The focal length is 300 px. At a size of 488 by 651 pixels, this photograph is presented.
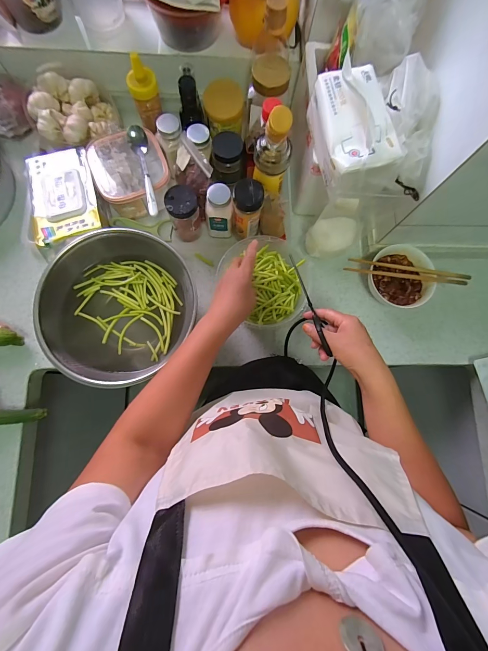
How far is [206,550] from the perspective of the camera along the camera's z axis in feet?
0.600

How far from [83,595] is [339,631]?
13.3 centimetres

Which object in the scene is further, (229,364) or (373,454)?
(229,364)

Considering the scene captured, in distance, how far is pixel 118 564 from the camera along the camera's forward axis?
0.175m

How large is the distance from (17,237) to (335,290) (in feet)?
2.180

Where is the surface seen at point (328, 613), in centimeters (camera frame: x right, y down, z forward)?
(4.4, 15.2, 15.8)

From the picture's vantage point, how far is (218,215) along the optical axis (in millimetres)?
558

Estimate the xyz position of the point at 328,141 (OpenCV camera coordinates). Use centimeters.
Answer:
(12.4, -27.1, 44.3)

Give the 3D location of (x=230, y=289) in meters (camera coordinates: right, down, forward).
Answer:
(-0.019, -0.053, 0.439)

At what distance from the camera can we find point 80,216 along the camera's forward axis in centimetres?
52.7

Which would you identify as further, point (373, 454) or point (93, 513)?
point (373, 454)

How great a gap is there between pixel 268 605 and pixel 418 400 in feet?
2.803

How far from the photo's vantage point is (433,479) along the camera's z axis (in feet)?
1.138

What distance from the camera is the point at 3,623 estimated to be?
14.3cm

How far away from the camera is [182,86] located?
1.747ft

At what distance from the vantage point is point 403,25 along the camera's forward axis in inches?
17.07

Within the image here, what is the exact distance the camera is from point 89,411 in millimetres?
759

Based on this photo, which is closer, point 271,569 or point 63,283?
point 271,569

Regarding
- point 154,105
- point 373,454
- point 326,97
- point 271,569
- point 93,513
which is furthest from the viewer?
point 154,105

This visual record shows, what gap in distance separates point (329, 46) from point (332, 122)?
0.790 ft

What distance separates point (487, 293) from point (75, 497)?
0.806 metres

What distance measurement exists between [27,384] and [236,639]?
0.592 metres

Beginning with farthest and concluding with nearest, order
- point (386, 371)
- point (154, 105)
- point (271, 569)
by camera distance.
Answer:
point (154, 105) → point (386, 371) → point (271, 569)
